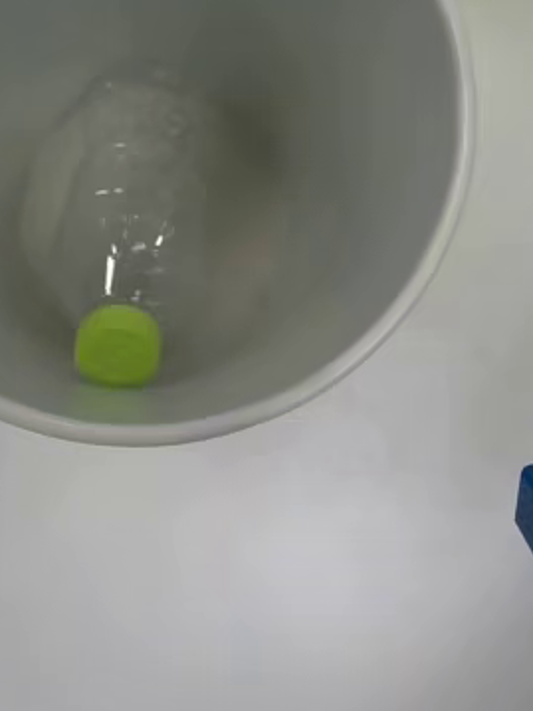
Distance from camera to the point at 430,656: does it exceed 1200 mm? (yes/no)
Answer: No.
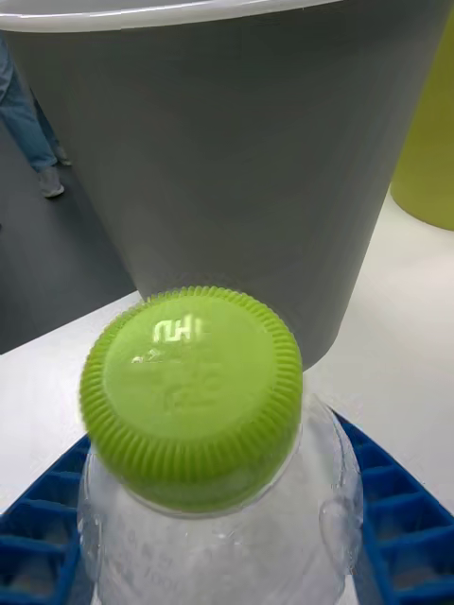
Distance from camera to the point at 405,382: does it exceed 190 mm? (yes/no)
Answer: Yes.
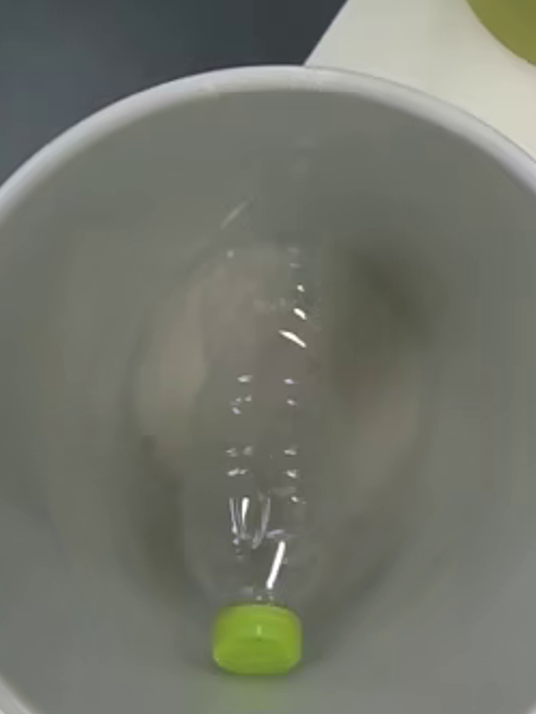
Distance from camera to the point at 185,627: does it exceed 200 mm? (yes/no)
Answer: Yes.
